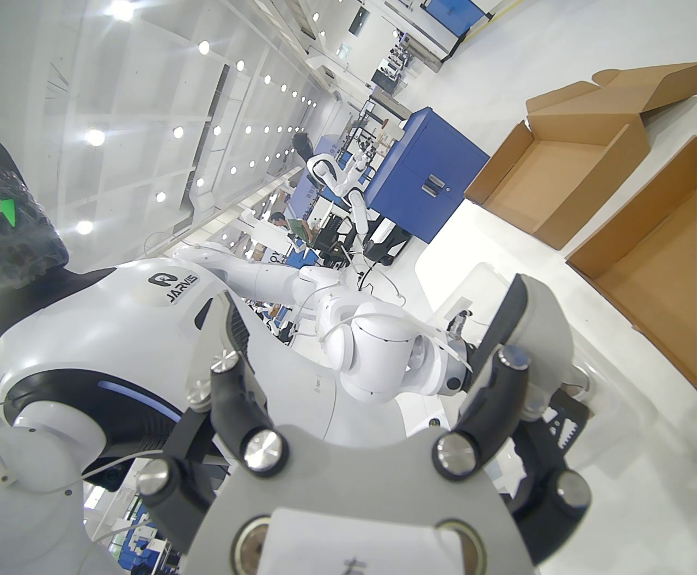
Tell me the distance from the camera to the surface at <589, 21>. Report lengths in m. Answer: 1.83
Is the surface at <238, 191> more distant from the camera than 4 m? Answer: yes
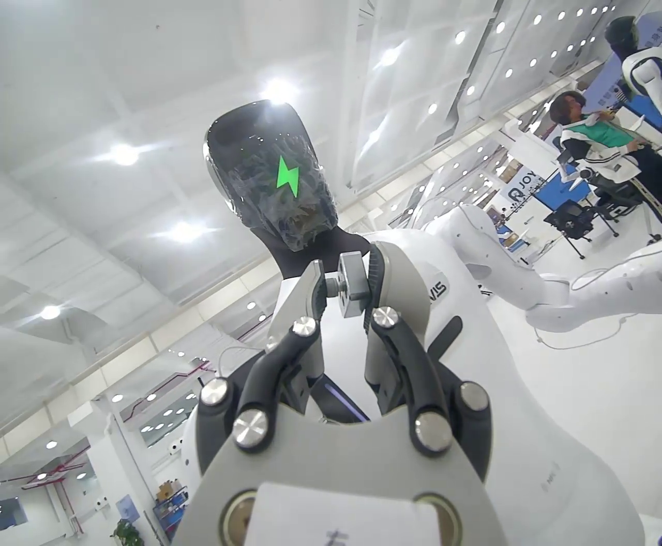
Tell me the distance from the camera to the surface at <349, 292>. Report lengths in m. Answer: 0.12
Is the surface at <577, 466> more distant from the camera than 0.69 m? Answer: no
